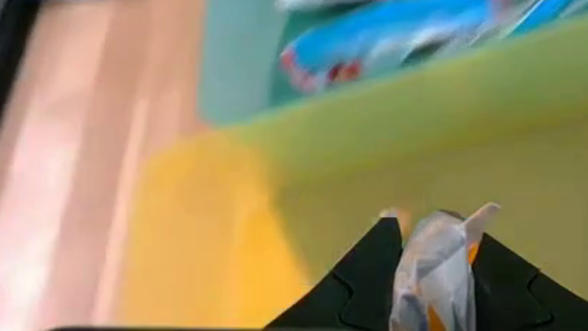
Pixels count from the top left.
From the viewpoint of this photo, the silvery tan-brown granola bar located at (431, 283) is 7.5 centimeters away.
From the viewpoint of this photo, the surface at (16, 253) is 35.1 centimeters away.
From the viewpoint of this photo, the surface at (384, 169) is 24.7 centimeters away.
From the viewpoint of this photo, the surface at (156, 169) is 22.8 centimeters away.
